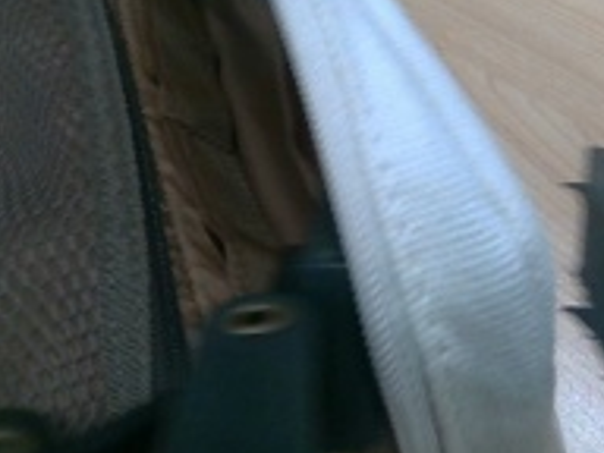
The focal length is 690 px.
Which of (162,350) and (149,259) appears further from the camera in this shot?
(149,259)

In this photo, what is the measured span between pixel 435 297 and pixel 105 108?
110 mm

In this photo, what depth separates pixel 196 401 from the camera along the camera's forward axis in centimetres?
6.2

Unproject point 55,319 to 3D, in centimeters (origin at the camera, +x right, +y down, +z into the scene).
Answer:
(-4.5, 1.7, 13.9)

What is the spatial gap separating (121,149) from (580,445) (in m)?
0.123

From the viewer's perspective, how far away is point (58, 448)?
0.064 metres

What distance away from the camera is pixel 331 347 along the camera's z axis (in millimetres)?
76

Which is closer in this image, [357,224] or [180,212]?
[357,224]

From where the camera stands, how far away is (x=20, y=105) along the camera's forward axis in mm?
187

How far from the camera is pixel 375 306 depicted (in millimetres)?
74

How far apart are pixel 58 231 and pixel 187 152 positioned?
0.104 ft

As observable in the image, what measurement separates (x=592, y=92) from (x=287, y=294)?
6.35 inches

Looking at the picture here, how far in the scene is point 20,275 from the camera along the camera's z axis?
14.8 centimetres

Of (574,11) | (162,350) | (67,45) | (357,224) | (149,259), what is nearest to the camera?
(357,224)

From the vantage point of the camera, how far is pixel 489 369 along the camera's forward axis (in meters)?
0.075

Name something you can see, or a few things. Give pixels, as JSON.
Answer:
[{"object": "mesh pocket", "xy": [36, 180]}, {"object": "white band", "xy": [397, 133]}]

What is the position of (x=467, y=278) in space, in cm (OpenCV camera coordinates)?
(1.8, 0.6, 7.3)

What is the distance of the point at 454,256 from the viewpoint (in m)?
0.074
